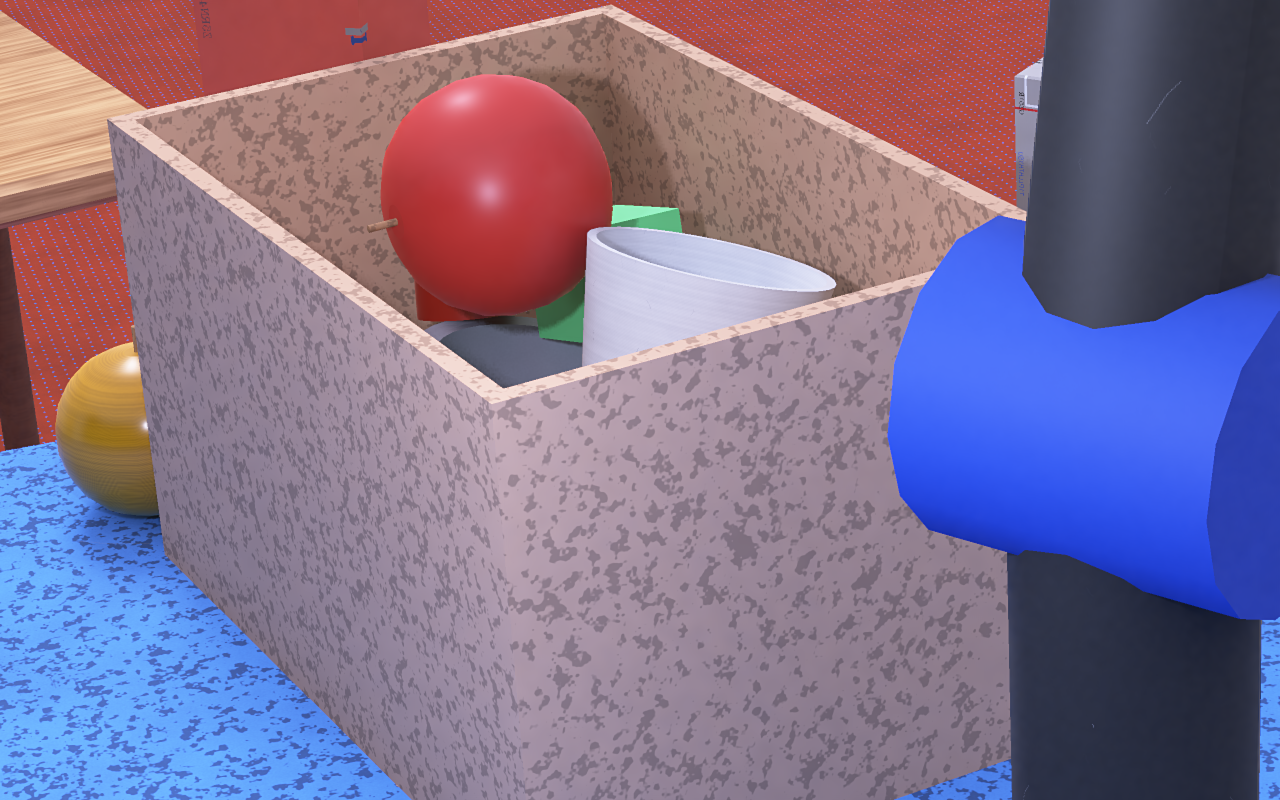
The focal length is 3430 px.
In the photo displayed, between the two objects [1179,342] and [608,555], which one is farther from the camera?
[608,555]

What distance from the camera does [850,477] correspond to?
102.0 centimetres

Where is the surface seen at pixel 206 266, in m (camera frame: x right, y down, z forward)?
(-0.144, -0.044, 1.138)

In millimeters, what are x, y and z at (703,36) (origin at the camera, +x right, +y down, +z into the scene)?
(72, -412, 3890)

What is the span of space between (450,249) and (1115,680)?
334 mm

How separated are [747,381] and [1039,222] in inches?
6.40

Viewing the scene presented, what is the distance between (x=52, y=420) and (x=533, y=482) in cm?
210.9

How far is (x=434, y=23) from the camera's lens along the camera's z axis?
157.35 inches

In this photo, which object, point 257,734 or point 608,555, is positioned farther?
point 257,734

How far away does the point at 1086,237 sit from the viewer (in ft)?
2.735

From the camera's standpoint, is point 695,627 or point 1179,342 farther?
point 695,627

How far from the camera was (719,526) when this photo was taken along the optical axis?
100.3 centimetres

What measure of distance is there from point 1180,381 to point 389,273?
0.497 m

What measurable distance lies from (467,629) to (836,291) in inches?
8.65

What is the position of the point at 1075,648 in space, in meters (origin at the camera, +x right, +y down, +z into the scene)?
(0.110, 0.063, 0.867)

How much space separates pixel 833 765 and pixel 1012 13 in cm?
291.8

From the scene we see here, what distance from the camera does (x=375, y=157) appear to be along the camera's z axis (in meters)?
1.242

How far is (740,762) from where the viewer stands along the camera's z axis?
103.7 cm

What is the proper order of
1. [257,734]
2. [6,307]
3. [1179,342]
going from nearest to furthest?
[1179,342] → [257,734] → [6,307]

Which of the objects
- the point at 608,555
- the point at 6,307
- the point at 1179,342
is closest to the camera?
the point at 1179,342

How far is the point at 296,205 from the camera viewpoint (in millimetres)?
1233

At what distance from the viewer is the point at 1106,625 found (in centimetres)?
86.1

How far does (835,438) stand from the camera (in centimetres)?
101.3
